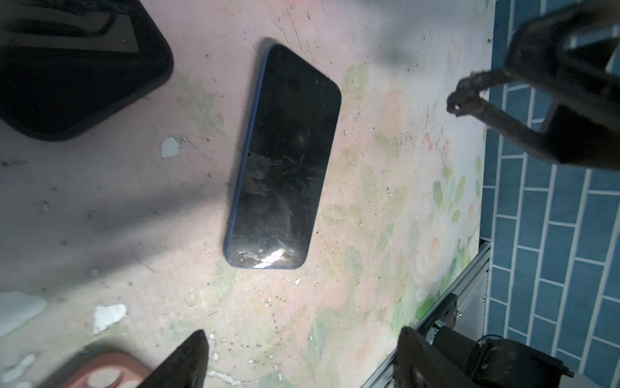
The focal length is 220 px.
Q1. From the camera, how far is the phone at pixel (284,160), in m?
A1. around 0.16 m

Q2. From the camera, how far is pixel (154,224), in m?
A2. around 0.13 m

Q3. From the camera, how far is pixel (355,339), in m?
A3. around 0.26 m

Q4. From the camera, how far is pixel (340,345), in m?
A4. around 0.25 m

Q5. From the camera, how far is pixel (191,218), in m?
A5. around 0.14 m

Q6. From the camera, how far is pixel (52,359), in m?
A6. around 0.11 m

